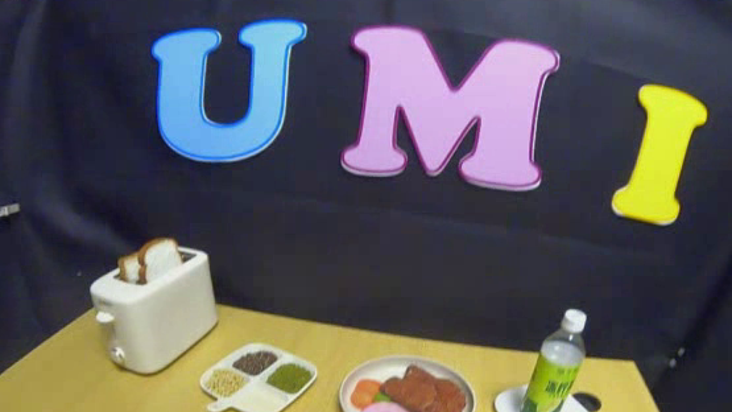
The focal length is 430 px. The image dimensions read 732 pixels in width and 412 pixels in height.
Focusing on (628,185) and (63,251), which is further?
(63,251)

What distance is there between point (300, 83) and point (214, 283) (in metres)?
0.509

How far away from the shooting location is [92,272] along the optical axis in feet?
3.195

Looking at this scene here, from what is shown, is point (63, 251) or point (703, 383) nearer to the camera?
point (703, 383)

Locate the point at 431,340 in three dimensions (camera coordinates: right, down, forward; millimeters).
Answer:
(130, 304, 814)

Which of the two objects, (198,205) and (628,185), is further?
(198,205)

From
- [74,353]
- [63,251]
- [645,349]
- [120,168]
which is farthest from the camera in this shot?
[63,251]

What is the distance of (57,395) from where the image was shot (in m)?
0.512

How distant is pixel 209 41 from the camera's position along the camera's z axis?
72.1 cm

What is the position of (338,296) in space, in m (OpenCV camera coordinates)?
(-0.056, 0.201, 0.828)

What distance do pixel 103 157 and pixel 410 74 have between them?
702mm

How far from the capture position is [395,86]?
677mm

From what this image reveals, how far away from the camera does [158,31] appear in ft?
2.414

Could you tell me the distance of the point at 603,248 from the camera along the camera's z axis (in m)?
0.679

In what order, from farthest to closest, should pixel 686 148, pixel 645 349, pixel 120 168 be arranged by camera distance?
pixel 120 168 > pixel 645 349 > pixel 686 148

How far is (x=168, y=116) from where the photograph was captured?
789mm

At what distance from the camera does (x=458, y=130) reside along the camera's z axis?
26.67 inches

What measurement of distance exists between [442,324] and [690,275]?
511 mm

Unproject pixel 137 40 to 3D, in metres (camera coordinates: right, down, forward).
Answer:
(-0.477, -0.419, 0.751)

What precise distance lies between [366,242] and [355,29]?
42.7 centimetres

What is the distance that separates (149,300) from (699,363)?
3.547 feet

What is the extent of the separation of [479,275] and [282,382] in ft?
1.322

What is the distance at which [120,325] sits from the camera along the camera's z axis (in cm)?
58.4
